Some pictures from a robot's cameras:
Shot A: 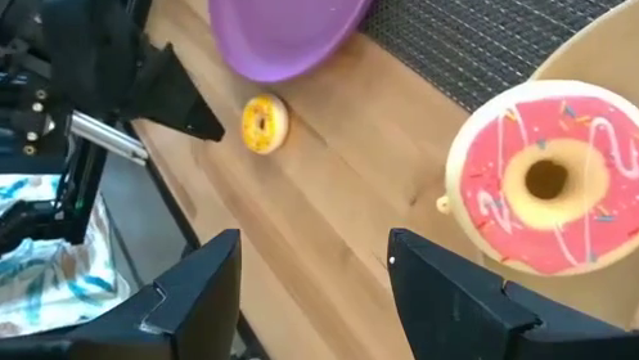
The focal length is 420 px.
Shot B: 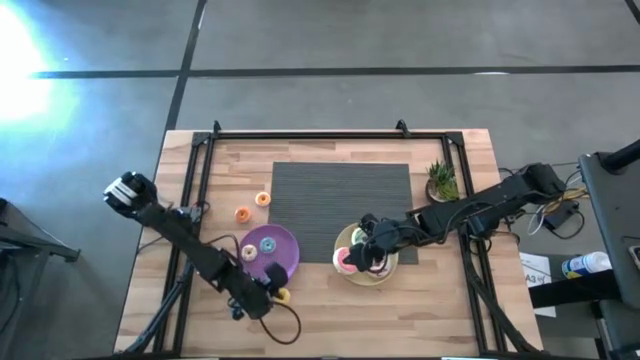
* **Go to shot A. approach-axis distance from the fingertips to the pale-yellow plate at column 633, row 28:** 8.6 cm
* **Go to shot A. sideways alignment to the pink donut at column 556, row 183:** right 10.4 cm
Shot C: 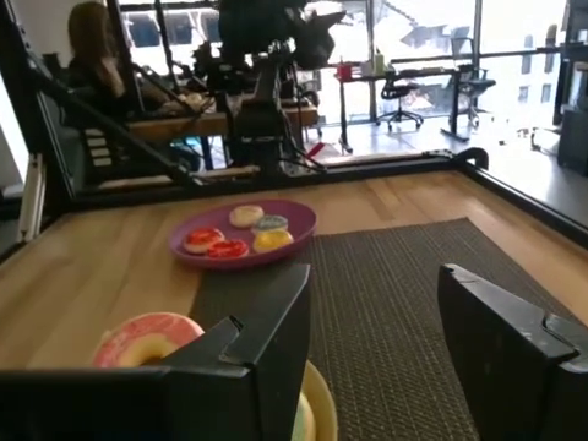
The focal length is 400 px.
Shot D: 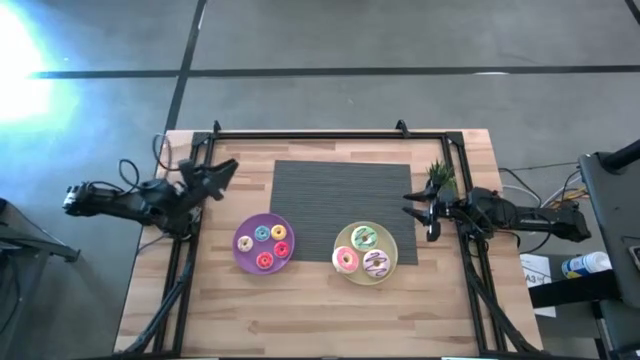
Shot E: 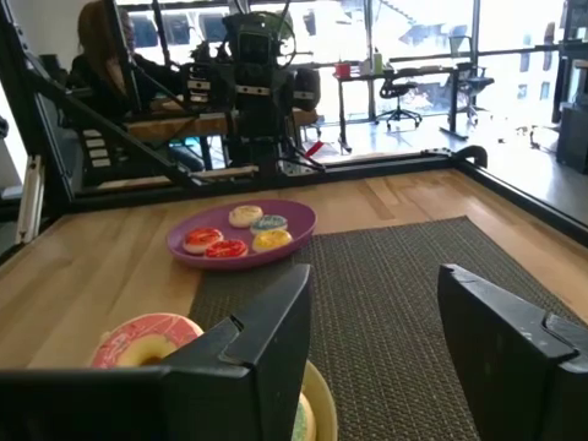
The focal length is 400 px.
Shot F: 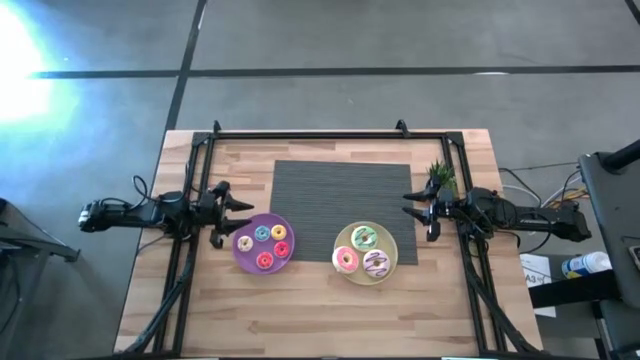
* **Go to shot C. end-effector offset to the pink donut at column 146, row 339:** left 15.5 cm, then down 12.6 cm, then forward 14.2 cm
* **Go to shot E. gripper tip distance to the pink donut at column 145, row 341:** 24.4 cm
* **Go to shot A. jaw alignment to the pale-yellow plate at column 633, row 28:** right 13.3 cm, then up 5.5 cm
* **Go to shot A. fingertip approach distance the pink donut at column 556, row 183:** 6.8 cm
